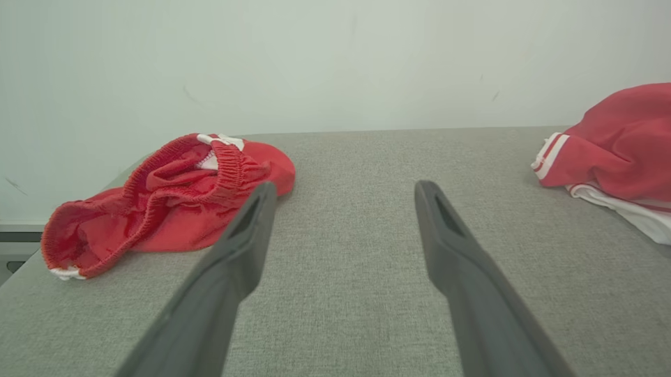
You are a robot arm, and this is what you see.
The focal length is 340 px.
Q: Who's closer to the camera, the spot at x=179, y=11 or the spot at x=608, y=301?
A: the spot at x=608, y=301
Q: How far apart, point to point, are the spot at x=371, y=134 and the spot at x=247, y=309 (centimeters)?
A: approximately 30.8 centimetres
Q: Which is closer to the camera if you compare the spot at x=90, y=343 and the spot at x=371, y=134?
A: the spot at x=90, y=343
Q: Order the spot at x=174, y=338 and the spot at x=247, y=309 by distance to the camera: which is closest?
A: the spot at x=174, y=338
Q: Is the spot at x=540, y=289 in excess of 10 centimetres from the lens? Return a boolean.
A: true
